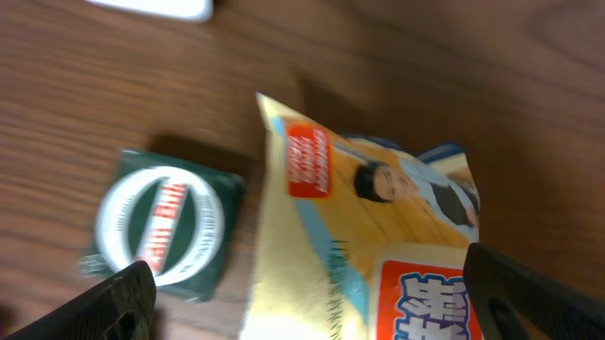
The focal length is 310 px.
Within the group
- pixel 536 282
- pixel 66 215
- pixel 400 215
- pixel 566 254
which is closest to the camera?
pixel 536 282

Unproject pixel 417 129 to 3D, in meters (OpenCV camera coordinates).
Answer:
(0.074, -0.024, 0.193)

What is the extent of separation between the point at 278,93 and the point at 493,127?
142 mm

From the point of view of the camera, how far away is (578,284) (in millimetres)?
189

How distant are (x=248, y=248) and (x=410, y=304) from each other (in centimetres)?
9.1

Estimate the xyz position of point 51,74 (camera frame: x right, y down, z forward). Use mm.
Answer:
(-144, -55, 176)

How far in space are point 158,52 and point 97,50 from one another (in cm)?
3.5

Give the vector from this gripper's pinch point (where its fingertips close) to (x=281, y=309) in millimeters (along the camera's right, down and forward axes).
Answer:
(-8, 24, 33)

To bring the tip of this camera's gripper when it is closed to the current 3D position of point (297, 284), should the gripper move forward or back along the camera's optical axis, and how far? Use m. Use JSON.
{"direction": "forward", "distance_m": 0.029}

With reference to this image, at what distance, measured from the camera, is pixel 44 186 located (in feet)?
0.550

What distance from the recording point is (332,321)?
0.124 m

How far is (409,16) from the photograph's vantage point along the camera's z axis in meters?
0.205

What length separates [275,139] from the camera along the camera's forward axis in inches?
4.84

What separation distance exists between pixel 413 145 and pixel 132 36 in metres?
0.184

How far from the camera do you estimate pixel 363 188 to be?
119 millimetres

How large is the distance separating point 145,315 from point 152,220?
66 millimetres

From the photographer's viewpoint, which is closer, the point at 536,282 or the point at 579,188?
the point at 536,282

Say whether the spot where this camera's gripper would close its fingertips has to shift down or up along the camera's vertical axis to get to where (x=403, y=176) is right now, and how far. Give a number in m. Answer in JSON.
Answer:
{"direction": "up", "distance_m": 0.032}

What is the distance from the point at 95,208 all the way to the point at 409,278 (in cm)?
16.5

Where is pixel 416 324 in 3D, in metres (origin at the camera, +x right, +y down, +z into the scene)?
(0.045, 0.060, 0.117)

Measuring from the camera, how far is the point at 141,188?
0.148 metres

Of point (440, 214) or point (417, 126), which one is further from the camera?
point (417, 126)

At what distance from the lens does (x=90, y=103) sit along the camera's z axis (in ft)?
0.577

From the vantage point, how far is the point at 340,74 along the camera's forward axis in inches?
7.63

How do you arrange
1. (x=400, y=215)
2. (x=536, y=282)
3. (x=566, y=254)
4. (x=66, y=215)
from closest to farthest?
(x=536, y=282) → (x=400, y=215) → (x=66, y=215) → (x=566, y=254)

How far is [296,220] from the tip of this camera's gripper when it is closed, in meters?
0.029
